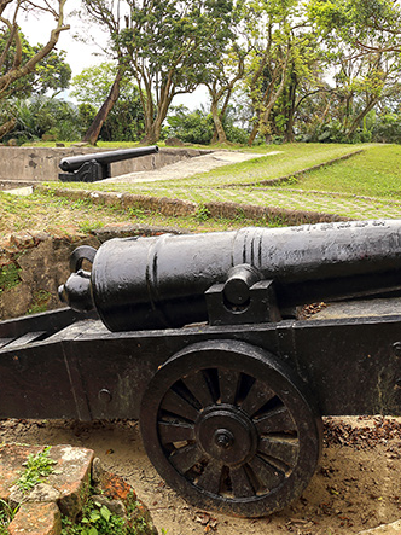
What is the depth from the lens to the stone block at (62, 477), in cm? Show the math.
Opposite edges: (88, 448), (63, 515)
Actual size across the view ≈ 23.1 cm
Size in pixels = √((88 − 63)² + (515 − 448)²) = 72 px
Focal length ≈ 620 px
Distance = focal length × actual size / size in pixels = 620 × 23.1 / 72 = 198.9 cm
